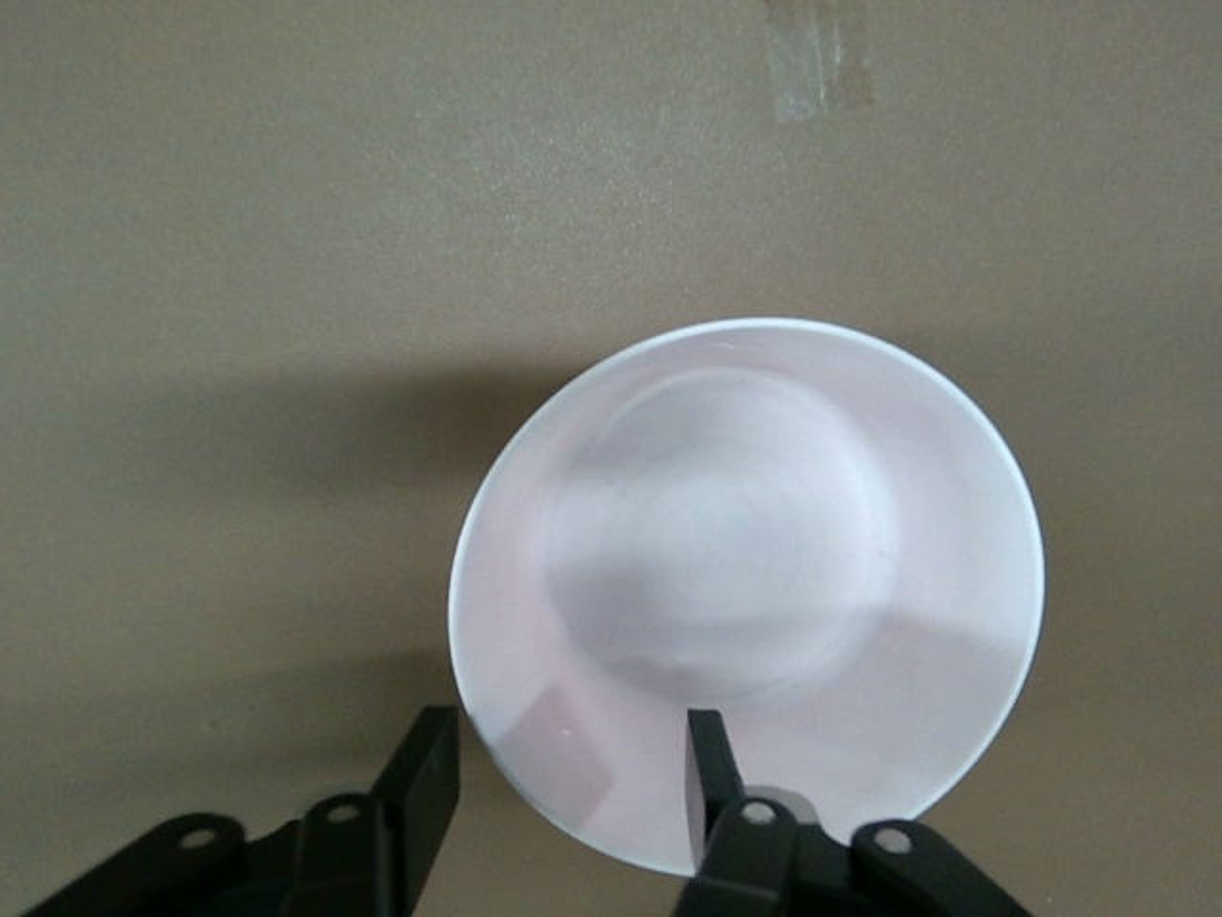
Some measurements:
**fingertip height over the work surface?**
31 mm.

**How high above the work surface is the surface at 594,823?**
39 mm.

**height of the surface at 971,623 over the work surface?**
30 mm.

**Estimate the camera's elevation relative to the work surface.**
176 mm.

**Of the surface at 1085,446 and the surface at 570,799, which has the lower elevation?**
The surface at 1085,446.

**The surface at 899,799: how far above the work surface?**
38 mm.

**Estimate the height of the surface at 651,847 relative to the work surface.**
39 mm.

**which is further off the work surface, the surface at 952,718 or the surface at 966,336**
The surface at 952,718.

